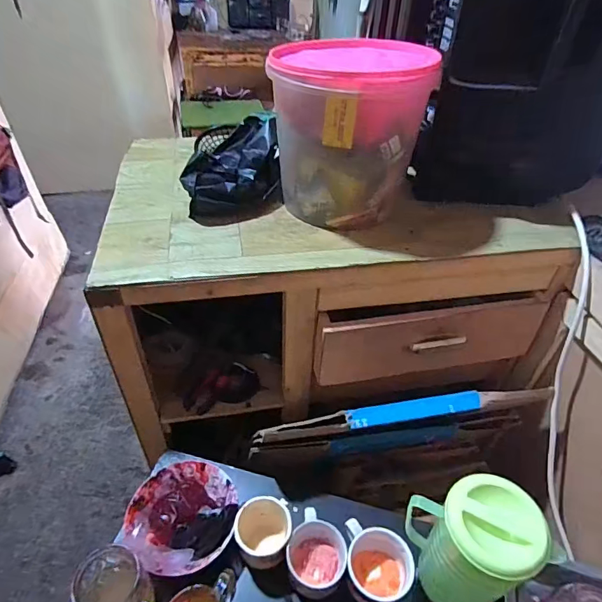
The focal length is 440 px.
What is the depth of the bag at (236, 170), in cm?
78.0
